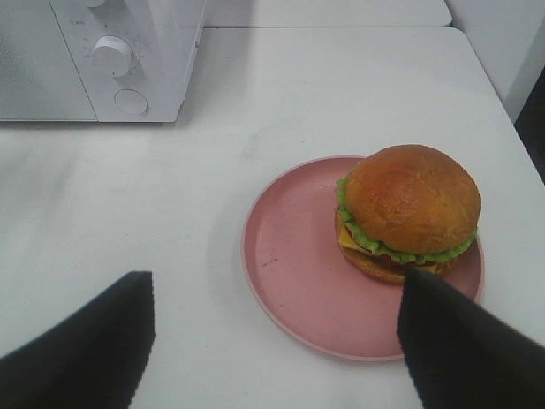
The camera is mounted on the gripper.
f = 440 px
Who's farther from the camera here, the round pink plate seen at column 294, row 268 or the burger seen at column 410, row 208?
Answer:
The round pink plate
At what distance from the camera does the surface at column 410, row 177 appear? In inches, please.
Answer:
13.0 inches
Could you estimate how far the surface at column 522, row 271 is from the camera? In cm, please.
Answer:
40.3 centimetres
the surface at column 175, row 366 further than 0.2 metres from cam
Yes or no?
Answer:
Yes
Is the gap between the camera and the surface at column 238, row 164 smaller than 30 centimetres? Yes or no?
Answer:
No
